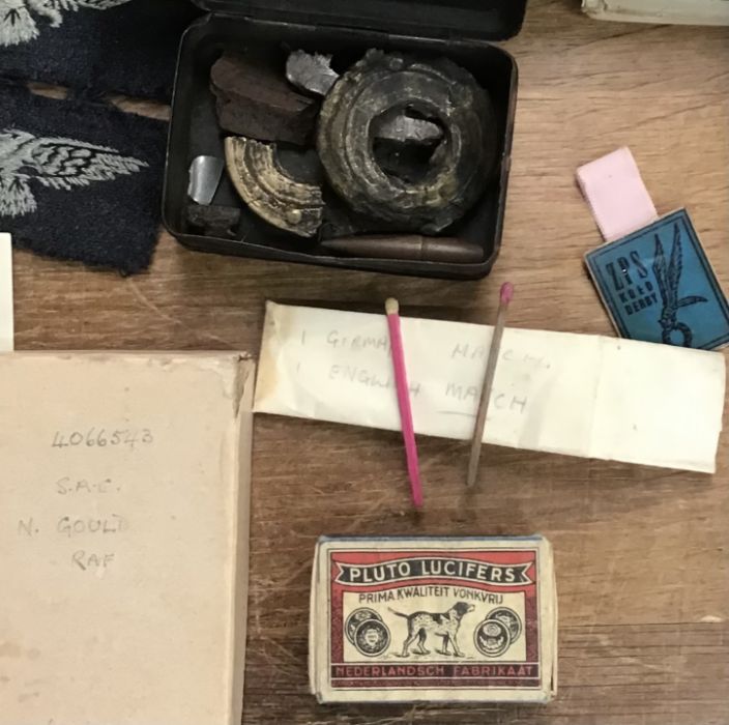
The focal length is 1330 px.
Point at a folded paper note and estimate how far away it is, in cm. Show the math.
Pixel: (524, 385)
Endpoints: (263, 356), (719, 414)
Apparent size = sqrt((719 - 263)^2 + (414 - 356)^2) = 460 px
True size ≈ 10.6 cm
Depth = focal length * true size / apparent size = 1330 * 10.6 / 460 = 30.6 cm
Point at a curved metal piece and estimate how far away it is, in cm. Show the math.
Pixel: (427, 103)
Endpoints: (336, 84), (480, 194)
Apparent size = sqrt((480 - 336)^2 + (194 - 84)^2) = 181 px
True size ≈ 4.2 cm
Depth = focal length * true size / apparent size = 1330 * 4.2 / 181 = 30.9 cm
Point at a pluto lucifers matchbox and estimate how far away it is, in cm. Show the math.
Pixel: (433, 619)
Endpoints: (311, 619), (555, 619)
Apparent size = 555 - 311 = 244 px
True size ≈ 5.3 cm
Depth = focal length * true size / apparent size = 1330 * 5.3 / 244 = 28.9 cm
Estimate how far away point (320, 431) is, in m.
0.31
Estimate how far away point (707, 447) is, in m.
0.31
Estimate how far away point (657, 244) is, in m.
0.31
